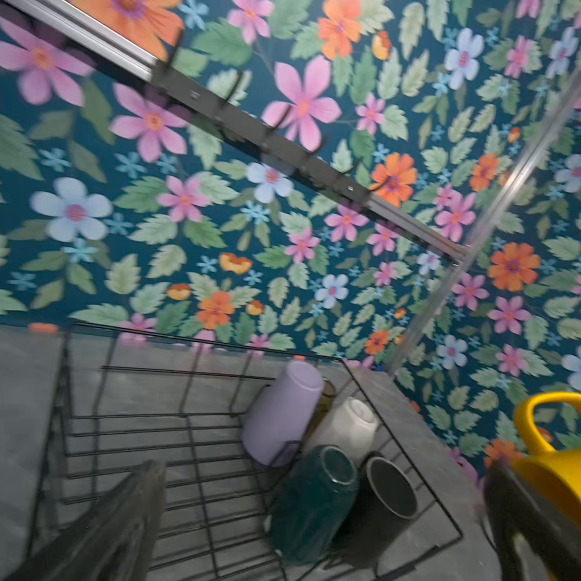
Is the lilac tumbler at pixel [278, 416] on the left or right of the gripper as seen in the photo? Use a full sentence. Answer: From the hand's current position, the lilac tumbler at pixel [278, 416] is to the left.
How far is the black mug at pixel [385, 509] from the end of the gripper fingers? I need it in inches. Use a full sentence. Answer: From the fingertips, the distance to the black mug at pixel [385, 509] comes to 13.9 in.
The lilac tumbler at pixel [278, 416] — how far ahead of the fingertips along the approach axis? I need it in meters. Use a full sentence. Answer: To be level with the lilac tumbler at pixel [278, 416], the gripper must still advance 0.270 m.
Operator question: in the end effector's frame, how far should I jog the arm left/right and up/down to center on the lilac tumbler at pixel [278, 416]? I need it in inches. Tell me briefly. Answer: Go 2.4 in to the left and 10.0 in down.
